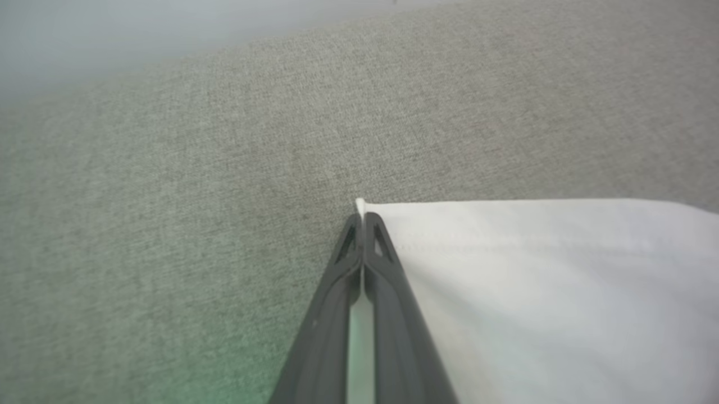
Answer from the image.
Prompt: Which has the larger distance to the camera, the surface at column 203, row 350 or the surface at column 629, row 27?
Response: The surface at column 629, row 27

Prompt: distance camera the surface at column 92, row 369
Response: 7.4 cm

Prompt: Tell me the distance from the viewpoint to the surface at column 95, row 379.
Response: 7.2 cm

Prompt: Is the surface at column 545, row 119 nearer to the point the photo was taken from than the surface at column 110, row 371? Write 1 for yes and 0 for no.
Response: 0

Prompt: Less than 3.8 cm between the lens and the surface at column 241, row 289? Write 1 for yes and 0 for no.
Response: 0

